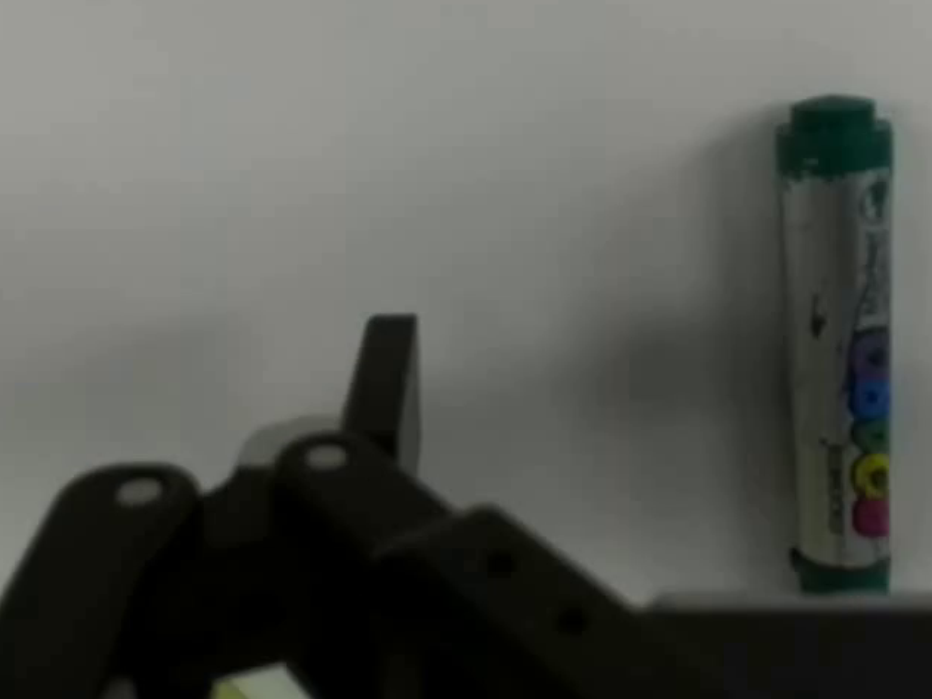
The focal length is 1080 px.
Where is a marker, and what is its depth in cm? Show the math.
Location: (832, 138)
Edges: (787, 344), (889, 344)
Span in the image = 889 - 787 = 102 px
True span ≈ 1.7 cm
Depth = focal length × true span / span in the image = 1080 × 1.7 / 102 = 18.0 cm
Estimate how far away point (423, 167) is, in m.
0.194
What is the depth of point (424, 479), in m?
0.209
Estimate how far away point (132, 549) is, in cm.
10.1
